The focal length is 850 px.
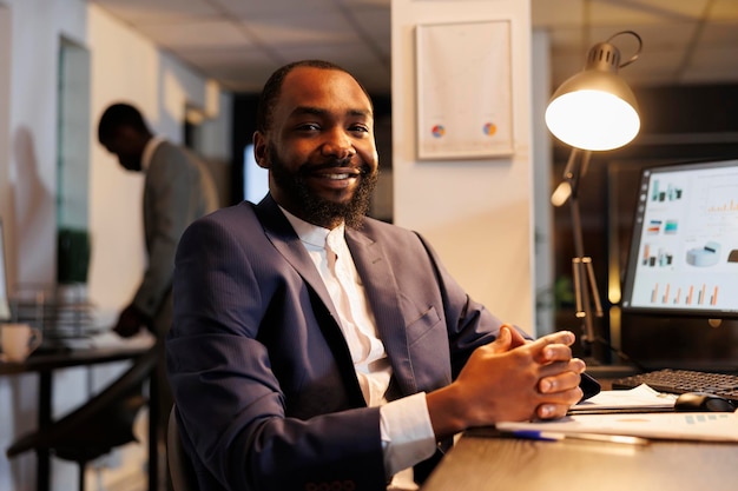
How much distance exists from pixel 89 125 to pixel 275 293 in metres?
3.50

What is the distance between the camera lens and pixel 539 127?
18.0 ft

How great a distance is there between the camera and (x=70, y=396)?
4117mm

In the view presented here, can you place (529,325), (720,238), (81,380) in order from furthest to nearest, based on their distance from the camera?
(81,380) > (529,325) > (720,238)

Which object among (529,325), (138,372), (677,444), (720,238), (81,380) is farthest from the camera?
(81,380)

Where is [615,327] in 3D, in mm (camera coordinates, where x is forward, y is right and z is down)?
(2416, 705, 236)

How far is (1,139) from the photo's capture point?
12.2 ft

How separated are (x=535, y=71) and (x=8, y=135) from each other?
327cm

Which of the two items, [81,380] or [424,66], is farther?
[81,380]

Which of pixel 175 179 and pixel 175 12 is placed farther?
pixel 175 12

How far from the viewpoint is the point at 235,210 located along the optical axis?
1.36 meters

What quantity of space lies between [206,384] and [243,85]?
578cm

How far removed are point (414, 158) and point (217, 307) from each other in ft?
5.34

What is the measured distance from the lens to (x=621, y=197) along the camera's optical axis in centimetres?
682

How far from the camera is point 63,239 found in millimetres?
4133

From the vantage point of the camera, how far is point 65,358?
3.06m

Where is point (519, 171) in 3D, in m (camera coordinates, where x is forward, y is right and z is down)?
(2.69, 0.48, -0.24)

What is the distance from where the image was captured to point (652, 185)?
199 cm

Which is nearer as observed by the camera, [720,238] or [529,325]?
[720,238]

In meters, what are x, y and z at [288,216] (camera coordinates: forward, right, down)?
(1.49, -0.14, -0.05)

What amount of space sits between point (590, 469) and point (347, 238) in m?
0.73

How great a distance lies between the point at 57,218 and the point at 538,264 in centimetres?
306

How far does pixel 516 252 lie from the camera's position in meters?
2.67
